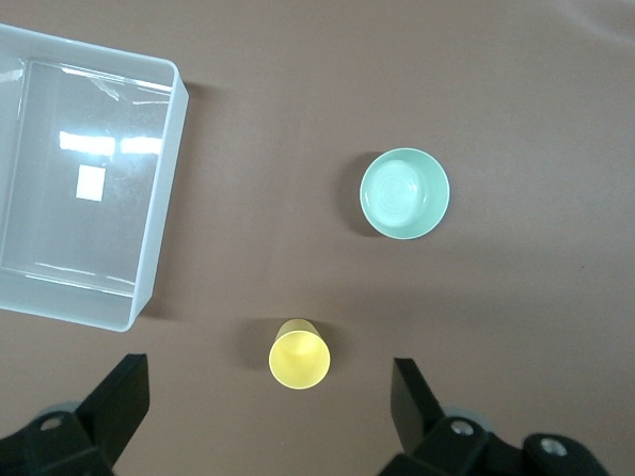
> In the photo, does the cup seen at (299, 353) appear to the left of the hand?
No.
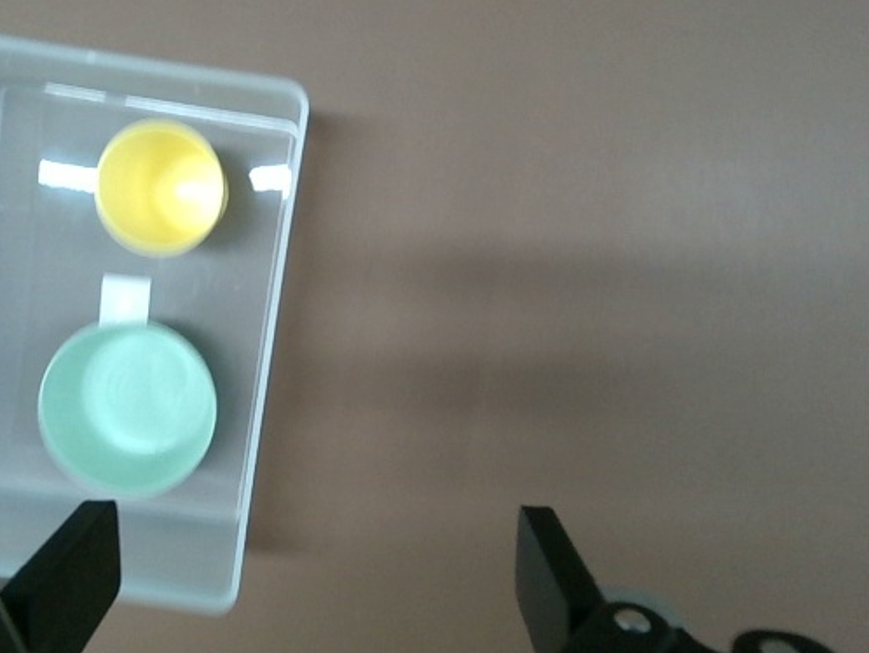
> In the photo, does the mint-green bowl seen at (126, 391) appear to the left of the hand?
Yes.
